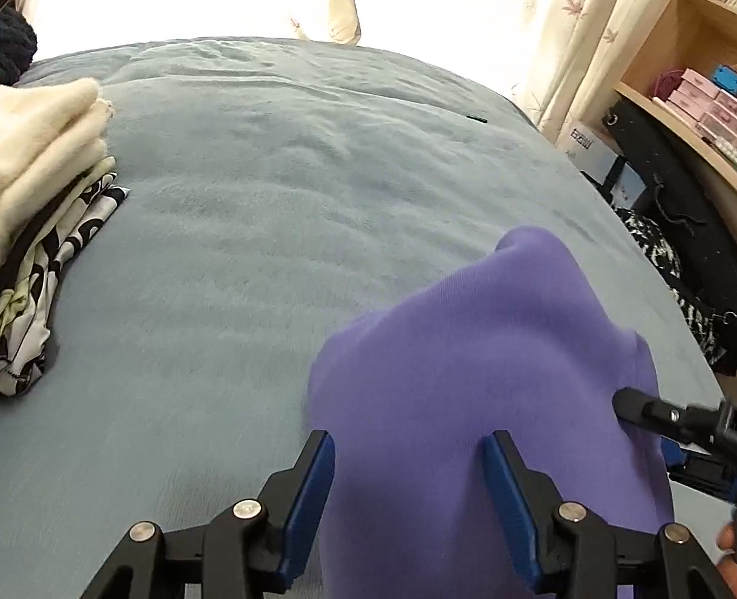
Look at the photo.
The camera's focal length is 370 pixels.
<question>depth of pixel (291, 134)
Give it in mm. A rough figure will do. Write numbers in words.</question>
<answer>three hundred eighty-two millimetres</answer>
<question>I'd like the distance from the camera to pixel (528, 47). Give it in mm. A rough figure will do. Write numbers in words.</question>
<answer>eight hundred one millimetres</answer>
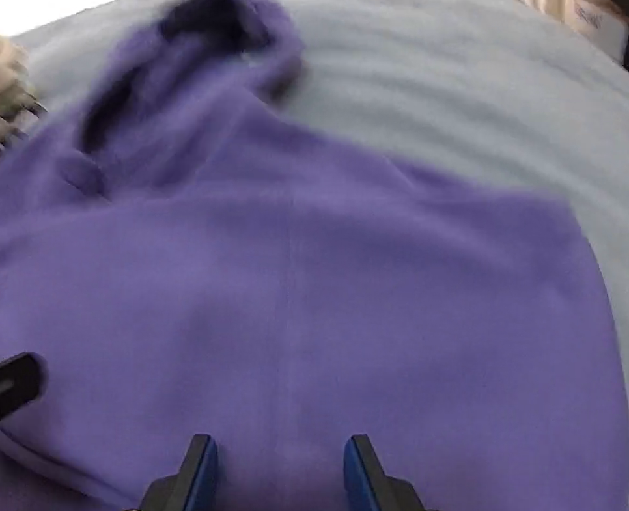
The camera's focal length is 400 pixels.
<question>depth of pixel (32, 366)
Give it in mm. A rough figure will do. Write numbers in words.</question>
<answer>one hundred nine millimetres</answer>
<question>I'd like the distance from the camera to pixel (505, 176). Give it in mm. A rough figure will do. Write numbers in words.</question>
<answer>two hundred twenty-eight millimetres</answer>
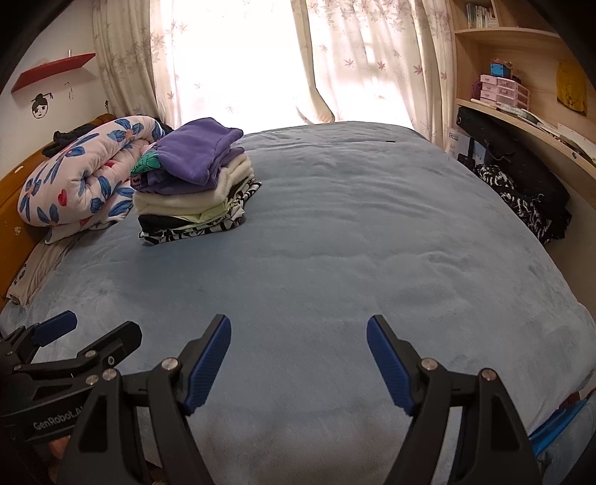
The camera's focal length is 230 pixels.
<question>depth of pixel (251, 368)
Give it in mm. A rough figure will do. Write numbers in words.</question>
<answer>one hundred eighty-eight millimetres</answer>
<question>I'd like the distance from the camera to pixel (378, 86). Give it in mm. A rough figure will do. Write numbers in words.</question>
<answer>nine hundred ninety-seven millimetres</answer>
